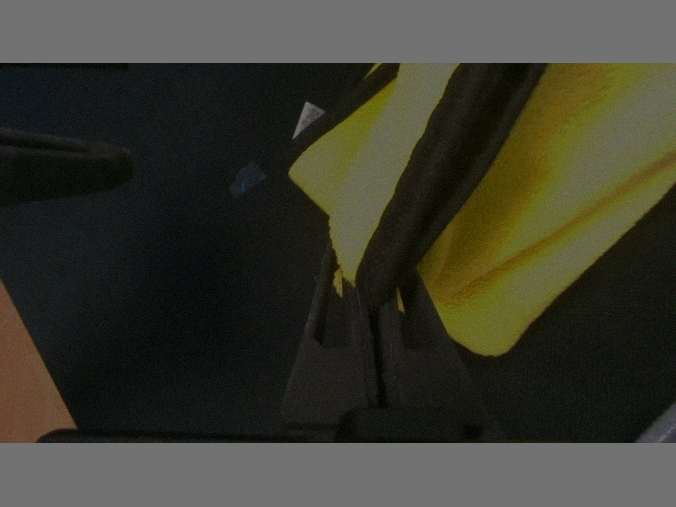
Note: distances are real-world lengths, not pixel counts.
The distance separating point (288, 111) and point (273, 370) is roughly 164 millimeters.
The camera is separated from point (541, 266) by 141 millimeters.
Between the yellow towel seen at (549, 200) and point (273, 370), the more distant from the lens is point (273, 370).
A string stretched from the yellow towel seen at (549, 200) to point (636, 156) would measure 30 millimeters.
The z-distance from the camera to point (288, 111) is 223 millimeters.
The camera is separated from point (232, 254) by 224 millimeters.
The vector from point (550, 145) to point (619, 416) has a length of 121 millimeters.
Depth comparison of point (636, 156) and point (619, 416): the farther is point (619, 416).
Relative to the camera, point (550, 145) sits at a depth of 131 millimeters.
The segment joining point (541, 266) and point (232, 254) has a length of 173 millimeters.
